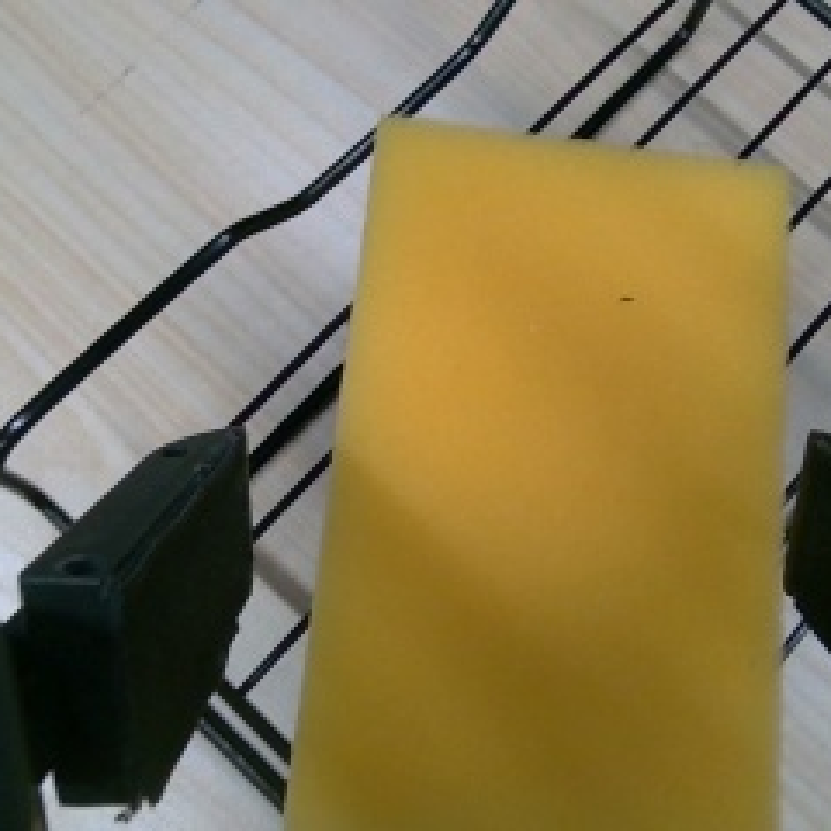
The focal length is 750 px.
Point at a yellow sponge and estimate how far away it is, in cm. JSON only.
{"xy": [541, 676], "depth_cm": 10.4}
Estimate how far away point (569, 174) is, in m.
0.118
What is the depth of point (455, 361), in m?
0.112
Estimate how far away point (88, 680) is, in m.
0.062
